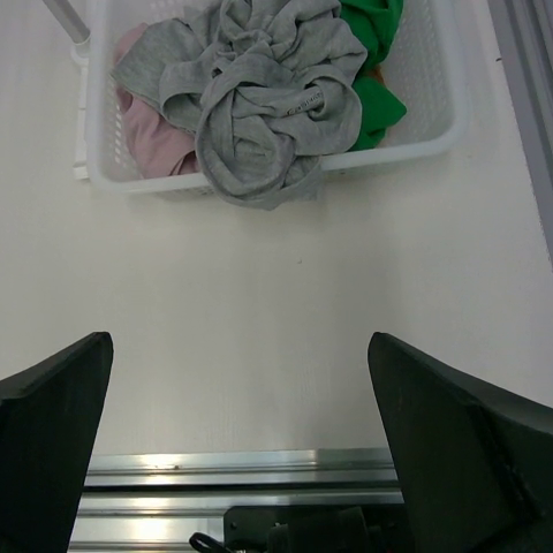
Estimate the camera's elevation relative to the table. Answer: 46 centimetres
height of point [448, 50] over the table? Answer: 10 centimetres
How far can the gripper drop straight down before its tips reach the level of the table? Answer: 31 centimetres
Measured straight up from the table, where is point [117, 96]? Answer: 9 centimetres
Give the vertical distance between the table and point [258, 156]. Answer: 12 centimetres
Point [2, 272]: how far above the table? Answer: 0 centimetres
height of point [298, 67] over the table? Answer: 12 centimetres
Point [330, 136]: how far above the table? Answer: 12 centimetres
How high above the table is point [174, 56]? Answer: 12 centimetres
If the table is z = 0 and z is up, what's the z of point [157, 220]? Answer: 0 centimetres
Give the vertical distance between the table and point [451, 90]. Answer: 10 centimetres
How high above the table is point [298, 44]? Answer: 14 centimetres
